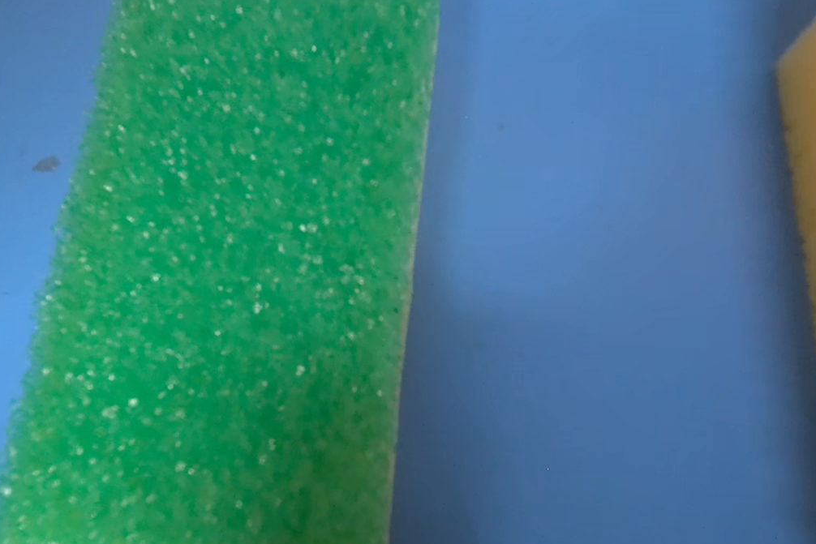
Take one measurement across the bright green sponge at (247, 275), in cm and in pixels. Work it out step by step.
Physical size ≈ 6.7 cm
Opposite edges: (57, 243), (410, 303)
Size in pixels = √((410 − 57)² + (303 − 243)²) = 358 px
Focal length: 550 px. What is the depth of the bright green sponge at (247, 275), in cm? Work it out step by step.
Distance = focal length × physical size ÷ size in pixels = 550 × 6.7 ÷ 358 = 10.3 cm
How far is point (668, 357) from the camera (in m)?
0.107
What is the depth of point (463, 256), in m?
0.116
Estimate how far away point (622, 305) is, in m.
0.110
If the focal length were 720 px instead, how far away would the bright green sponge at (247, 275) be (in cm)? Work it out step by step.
Distance = focal length × physical size ÷ size in pixels = 720 × 6.7 ÷ 358 = 13.5 cm
